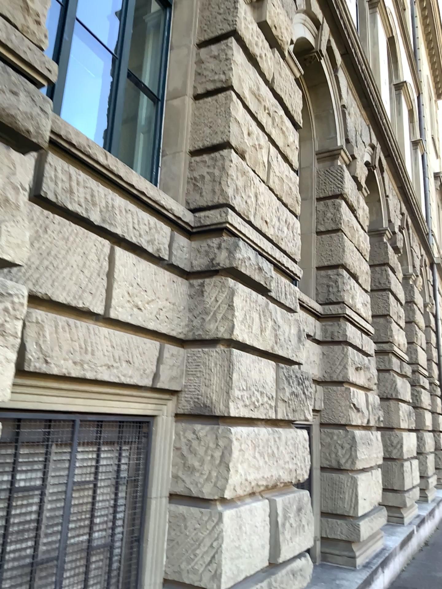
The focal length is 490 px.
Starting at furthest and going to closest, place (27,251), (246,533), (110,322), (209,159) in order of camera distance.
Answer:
1. (209,159)
2. (246,533)
3. (110,322)
4. (27,251)

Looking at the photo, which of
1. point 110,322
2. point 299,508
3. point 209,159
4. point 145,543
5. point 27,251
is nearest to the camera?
point 27,251

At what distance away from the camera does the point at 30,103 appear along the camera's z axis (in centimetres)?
196

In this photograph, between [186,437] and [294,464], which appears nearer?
[186,437]

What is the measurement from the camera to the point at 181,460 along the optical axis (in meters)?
3.20

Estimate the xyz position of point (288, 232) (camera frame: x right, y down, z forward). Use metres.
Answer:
(0.64, -0.53, 4.64)

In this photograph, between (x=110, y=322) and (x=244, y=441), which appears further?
(x=244, y=441)

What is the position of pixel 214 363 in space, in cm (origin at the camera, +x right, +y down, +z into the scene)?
(-4, 50, 325)

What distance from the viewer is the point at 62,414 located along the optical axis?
2.73 meters

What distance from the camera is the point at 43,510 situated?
2611 mm

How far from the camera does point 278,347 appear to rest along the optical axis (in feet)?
13.3

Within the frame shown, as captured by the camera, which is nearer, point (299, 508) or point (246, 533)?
point (246, 533)

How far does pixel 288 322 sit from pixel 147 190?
5.94 feet

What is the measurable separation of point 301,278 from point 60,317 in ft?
9.60

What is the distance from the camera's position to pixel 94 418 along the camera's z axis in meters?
2.92

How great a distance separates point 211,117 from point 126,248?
1.47 meters

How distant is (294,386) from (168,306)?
1502 millimetres

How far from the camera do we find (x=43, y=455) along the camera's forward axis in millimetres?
2611

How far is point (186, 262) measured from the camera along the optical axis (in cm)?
352

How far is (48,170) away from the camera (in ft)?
8.03

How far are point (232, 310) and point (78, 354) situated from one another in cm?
121

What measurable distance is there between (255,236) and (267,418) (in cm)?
143

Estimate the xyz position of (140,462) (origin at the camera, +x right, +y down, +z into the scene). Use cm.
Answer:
(-51, 112, 316)
